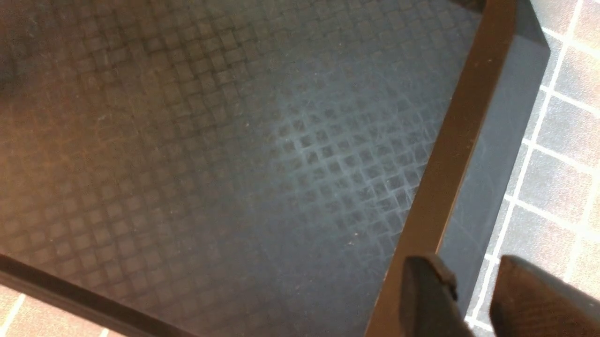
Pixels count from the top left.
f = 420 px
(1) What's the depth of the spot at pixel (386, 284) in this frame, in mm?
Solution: Depth: 252 millimetres.
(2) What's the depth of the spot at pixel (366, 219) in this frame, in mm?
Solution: Depth: 260 millimetres.
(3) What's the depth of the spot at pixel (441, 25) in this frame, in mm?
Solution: Depth: 288 millimetres.
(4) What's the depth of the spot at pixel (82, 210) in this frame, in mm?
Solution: Depth: 244 millimetres.
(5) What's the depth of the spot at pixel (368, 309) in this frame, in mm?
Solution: Depth: 251 millimetres.
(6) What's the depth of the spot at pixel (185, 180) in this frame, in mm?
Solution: Depth: 253 millimetres.
